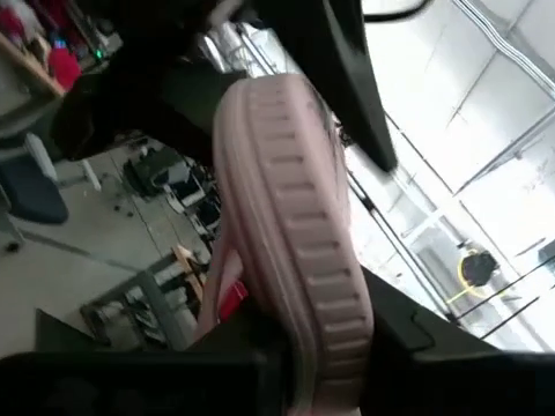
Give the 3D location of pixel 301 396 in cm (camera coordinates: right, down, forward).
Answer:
(0.5, 3.7, 7.2)

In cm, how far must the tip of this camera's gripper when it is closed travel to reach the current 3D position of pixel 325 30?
7.2

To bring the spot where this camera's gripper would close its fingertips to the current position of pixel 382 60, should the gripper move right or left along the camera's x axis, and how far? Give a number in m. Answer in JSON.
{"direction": "right", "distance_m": 1.031}

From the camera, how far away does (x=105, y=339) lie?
263.3 cm

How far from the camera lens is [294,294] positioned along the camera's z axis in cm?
6.8

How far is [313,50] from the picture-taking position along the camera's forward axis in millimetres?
115

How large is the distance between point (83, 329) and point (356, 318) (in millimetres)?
2916

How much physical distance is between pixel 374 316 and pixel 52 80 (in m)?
2.73

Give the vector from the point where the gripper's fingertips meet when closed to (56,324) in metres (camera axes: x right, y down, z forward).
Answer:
(-1.402, 0.712, 2.227)

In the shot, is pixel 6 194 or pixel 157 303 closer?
pixel 6 194

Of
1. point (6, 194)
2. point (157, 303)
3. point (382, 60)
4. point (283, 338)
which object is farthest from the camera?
point (382, 60)

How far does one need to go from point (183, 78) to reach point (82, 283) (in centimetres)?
314.1

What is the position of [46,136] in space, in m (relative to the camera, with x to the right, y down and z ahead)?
(-1.291, -0.397, 2.088)

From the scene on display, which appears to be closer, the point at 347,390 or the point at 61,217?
the point at 347,390

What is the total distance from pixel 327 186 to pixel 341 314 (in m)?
0.02

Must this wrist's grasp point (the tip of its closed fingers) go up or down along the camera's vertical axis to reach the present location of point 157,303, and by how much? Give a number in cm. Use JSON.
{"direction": "down", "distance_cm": 67.1}

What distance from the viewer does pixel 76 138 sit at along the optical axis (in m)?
0.16

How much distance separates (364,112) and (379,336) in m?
0.08

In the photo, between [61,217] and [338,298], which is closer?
[338,298]

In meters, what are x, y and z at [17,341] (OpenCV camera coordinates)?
(-1.402, 0.722, 2.002)

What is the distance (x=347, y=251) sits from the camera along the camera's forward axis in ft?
0.23

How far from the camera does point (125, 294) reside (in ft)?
9.11

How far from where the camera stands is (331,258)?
0.224 ft

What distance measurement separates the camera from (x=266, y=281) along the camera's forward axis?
70 mm

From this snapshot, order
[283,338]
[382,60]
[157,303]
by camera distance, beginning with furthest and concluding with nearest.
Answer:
1. [382,60]
2. [157,303]
3. [283,338]

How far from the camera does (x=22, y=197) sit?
1952mm

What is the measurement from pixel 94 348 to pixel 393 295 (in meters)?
2.89
